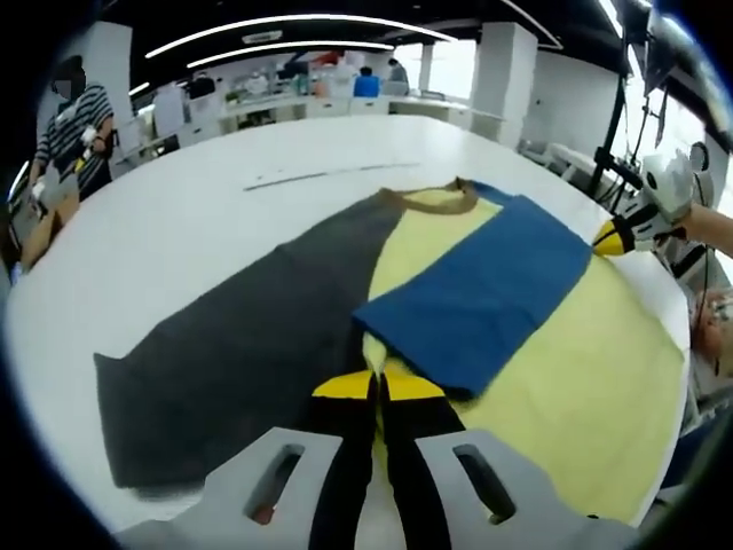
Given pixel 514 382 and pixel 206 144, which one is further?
pixel 206 144

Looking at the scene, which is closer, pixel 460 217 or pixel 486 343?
pixel 486 343

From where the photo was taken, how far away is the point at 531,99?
9.366 ft

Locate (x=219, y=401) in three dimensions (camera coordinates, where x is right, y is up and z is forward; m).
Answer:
(-0.092, -0.076, 0.105)

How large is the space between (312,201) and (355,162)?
149mm

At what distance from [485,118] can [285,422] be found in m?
4.075

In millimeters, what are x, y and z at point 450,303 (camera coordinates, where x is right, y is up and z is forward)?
(51, -22, 160)

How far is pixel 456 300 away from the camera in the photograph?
0.533 feet

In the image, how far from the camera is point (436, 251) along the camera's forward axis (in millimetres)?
208

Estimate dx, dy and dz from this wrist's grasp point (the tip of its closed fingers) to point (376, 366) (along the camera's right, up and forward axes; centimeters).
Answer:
(0.2, -0.1, 0.0)

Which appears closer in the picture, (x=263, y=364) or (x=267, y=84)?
(x=263, y=364)

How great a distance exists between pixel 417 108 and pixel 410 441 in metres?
3.327

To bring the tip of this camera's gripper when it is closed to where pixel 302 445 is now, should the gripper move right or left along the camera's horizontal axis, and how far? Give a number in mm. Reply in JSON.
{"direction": "left", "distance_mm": 19}

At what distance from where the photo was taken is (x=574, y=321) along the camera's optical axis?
0.515ft

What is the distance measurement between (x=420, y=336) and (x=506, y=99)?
4.105m

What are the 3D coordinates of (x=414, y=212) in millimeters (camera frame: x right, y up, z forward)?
(40, 63, 255)

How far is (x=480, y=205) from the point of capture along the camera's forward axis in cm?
27.9

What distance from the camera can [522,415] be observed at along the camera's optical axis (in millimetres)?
107

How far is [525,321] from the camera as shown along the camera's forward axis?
153mm

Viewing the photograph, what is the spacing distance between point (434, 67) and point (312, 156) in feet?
19.092

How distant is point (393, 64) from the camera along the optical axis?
10.421ft

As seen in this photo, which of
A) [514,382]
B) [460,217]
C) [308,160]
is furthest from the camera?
[308,160]

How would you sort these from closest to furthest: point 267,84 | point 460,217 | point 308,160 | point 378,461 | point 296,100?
point 378,461 < point 460,217 < point 308,160 < point 296,100 < point 267,84

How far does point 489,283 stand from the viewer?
17.7cm

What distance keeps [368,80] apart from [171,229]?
2469 millimetres

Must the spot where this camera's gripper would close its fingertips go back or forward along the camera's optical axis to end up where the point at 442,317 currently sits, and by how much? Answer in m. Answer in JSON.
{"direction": "forward", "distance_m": 0.026}

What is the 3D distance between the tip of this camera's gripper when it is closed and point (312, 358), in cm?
3.5
